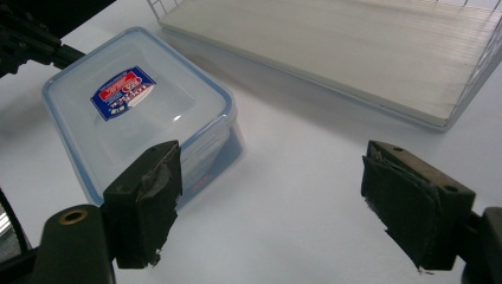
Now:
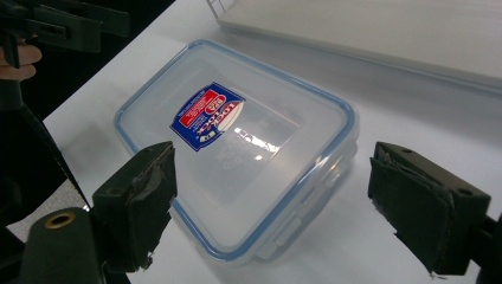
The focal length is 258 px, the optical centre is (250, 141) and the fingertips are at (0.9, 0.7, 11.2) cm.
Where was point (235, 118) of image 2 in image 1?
[143, 98]
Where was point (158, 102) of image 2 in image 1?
[83, 77]
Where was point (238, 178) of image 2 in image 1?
[133, 145]
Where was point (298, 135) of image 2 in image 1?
[186, 116]
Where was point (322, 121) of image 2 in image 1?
[207, 105]
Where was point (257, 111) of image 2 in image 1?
[162, 94]
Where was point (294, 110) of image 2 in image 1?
[189, 95]
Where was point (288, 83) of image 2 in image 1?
[192, 74]
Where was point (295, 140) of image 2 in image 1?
[183, 119]
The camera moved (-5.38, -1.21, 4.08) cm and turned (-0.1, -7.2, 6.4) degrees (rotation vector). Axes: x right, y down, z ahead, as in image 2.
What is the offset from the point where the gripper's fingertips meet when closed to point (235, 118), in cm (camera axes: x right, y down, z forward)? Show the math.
Match in image 1: (143, 98)
Lens distortion: small
With the camera's turn undone = (143, 98) rotated by (0.1, 7.2, -6.4) degrees = (175, 109)
Disparity in x = 175 - 235 = -60 px
Pixels from centre = 175 - 250 = -75 px
Depth = (focal length · move right - pixels from centre · move ahead) / disparity = (258 · (-5.38) - (-75) · 4.08) / (-60) = (-1388.04 - (-306)) / (-60) = -1082.04 / (-60) = 18.0 cm
Right of the camera = (x - centre x) · depth / focal length = (235 - 250) · 18.0 / 258 = -1.0 cm
Down from the camera = (y - centre y) · depth / focal length = (118 - 141) · 18.0 / 258 = -1.6 cm
Offset = (right, down, depth) - fingertips = (-1.0, -1.6, 18.0) - (0.9, 0.7, 11.2) = (-1.9, -2.3, 6.8) cm
Would the fingertips close on that exact spot? no
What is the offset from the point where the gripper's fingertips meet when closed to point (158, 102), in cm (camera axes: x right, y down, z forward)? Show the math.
Match in image 1: (83, 77)
Lens distortion: small
With the camera's turn undone = (83, 77) rotated by (0.1, 7.2, -6.4) degrees = (120, 97)
Disparity in x = 120 - 158 = -38 px
Pixels from centre = 120 - 250 = -130 px
Depth = (focal length · move right - pixels from centre · move ahead) / disparity = (258 · (-5.38) - (-130) · 4.08) / (-38) = (-1388.04 - (-530.4)) / (-38) = -857.64 / (-38) = 22.6 cm
Right of the camera = (x - centre x) · depth / focal length = (158 - 250) · 22.6 / 258 = -8.1 cm
Down from the camera = (y - centre y) · depth / focal length = (102 - 141) · 22.6 / 258 = -3.4 cm
Offset = (right, down, depth) - fingertips = (-8.1, -3.4, 22.6) - (0.9, 0.7, 11.2) = (-9.0, -4.1, 11.4) cm
Would the fingertips close on that exact spot? no
